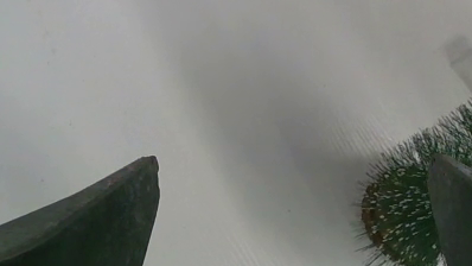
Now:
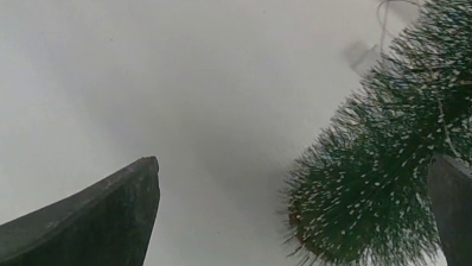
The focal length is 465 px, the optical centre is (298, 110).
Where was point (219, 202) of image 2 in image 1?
[295, 182]
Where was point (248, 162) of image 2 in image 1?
[329, 146]
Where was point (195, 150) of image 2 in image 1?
[278, 124]
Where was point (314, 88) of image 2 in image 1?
[408, 80]
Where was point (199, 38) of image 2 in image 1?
[298, 9]
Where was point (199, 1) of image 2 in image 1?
out of view
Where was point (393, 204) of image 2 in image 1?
out of view
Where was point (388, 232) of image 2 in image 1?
out of view
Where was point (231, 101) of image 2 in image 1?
[322, 80]
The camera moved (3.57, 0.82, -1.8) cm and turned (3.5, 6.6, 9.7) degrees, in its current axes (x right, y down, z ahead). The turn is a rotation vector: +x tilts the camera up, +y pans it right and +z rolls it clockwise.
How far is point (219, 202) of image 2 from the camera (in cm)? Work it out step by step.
In image 1: (295, 182)
Lens distortion: small
With the camera's turn undone = (295, 182) rotated by (-3.5, -6.6, -9.7) degrees = (256, 216)
Parallax in x = 256 - 219 = 37 px
Pixels from centre = 256 - 298 = -42 px
Depth = (focal length * move right - pixels from centre * move ahead) / parallax = (465 * 3.57 - (-42) * (-1.8)) / 37 = (1660.05 - 75.6) / 37 = 1584.45 / 37 = 42.8 cm
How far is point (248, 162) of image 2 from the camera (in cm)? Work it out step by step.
In image 1: (329, 146)
Lens distortion: small
With the camera's turn undone = (329, 146) rotated by (-3.5, -6.6, -9.7) degrees = (284, 173)
Parallax in x = 284 - 248 = 36 px
Pixels from centre = 284 - 298 = -14 px
Depth = (focal length * move right - pixels from centre * move ahead) / parallax = (465 * 3.57 - (-14) * (-1.8)) / 36 = (1660.05 - 25.2) / 36 = 1634.85 / 36 = 45.4 cm
